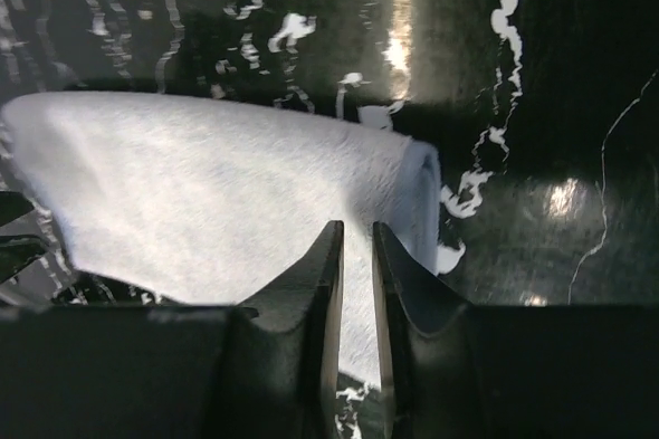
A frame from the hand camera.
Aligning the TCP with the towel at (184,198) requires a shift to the left.
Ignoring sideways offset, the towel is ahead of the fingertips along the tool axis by 0.053 meters.
